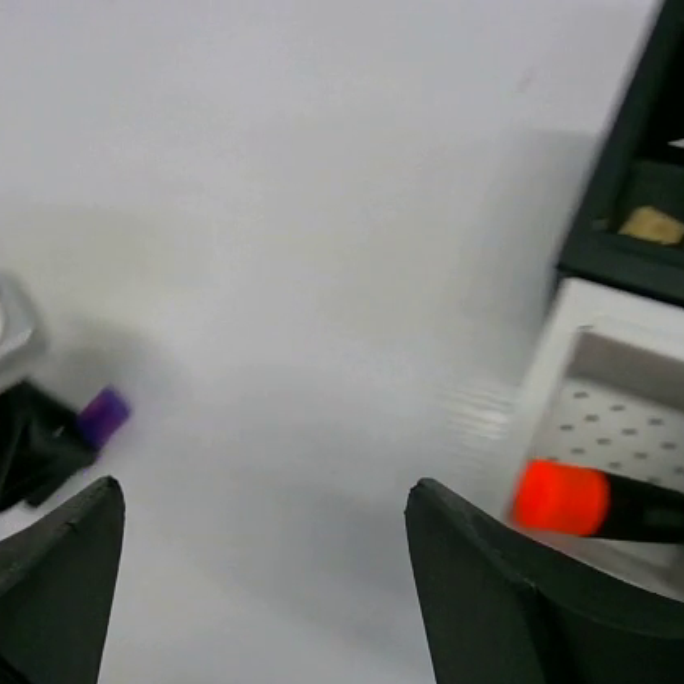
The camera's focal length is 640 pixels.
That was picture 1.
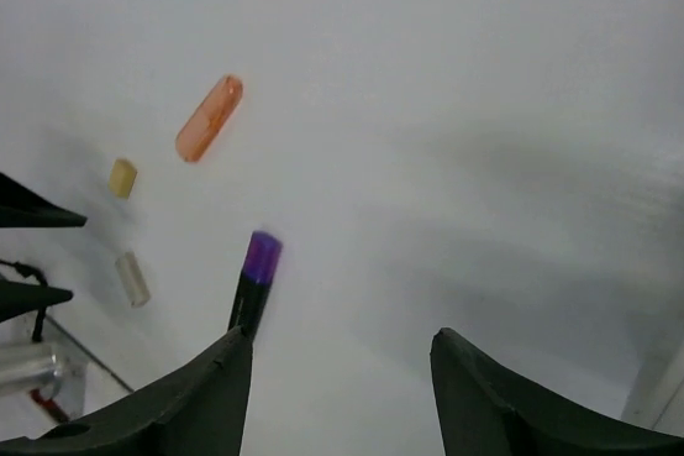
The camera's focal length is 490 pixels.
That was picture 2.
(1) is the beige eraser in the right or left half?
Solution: left
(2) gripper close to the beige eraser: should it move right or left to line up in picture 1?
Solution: right
